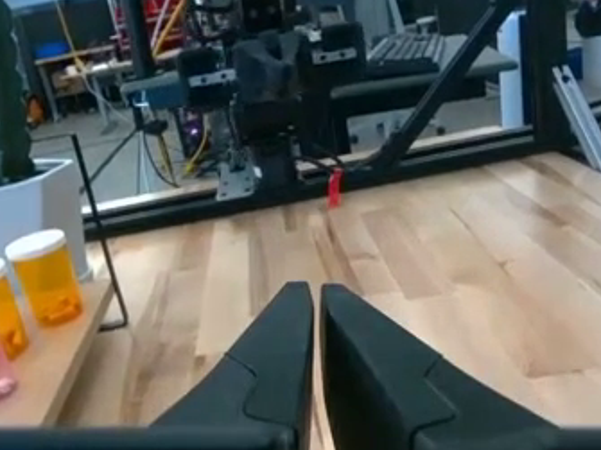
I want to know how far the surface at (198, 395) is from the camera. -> 65 millimeters
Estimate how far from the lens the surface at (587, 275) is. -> 562 millimeters
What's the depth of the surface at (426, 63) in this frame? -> 1614 millimeters
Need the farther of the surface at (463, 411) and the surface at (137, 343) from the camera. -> the surface at (137, 343)
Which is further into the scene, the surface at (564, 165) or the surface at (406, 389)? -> the surface at (564, 165)
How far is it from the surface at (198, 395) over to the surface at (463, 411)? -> 29 millimeters
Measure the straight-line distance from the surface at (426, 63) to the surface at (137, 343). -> 1280 millimeters
